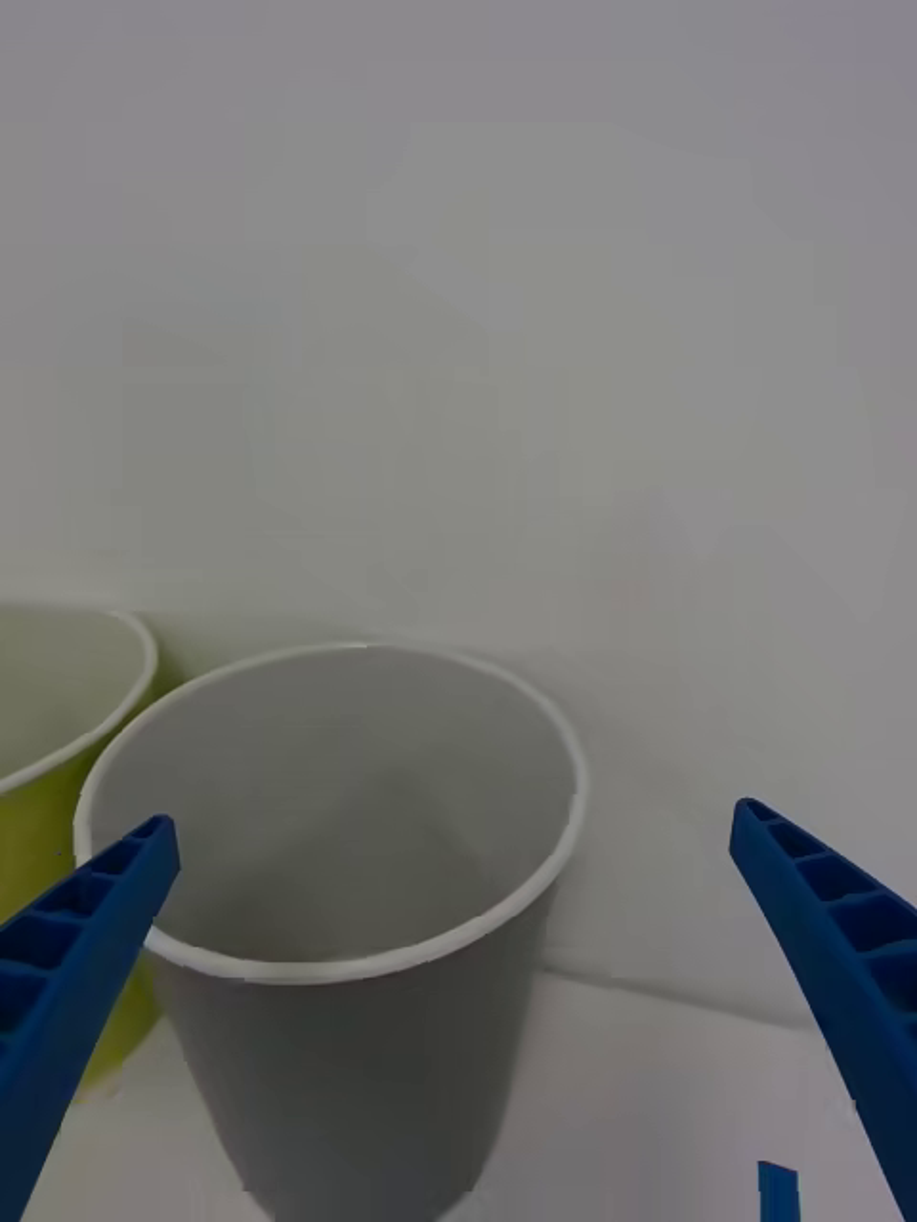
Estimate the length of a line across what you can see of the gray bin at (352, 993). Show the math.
True size ≈ 26.1 cm
Edges: (235, 1165), (376, 645)
Size in pixels = √((376 − 235)² + (1165 − 645)²) = 539 px
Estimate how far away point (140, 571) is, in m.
0.432
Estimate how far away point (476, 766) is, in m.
0.393
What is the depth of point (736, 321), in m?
0.302
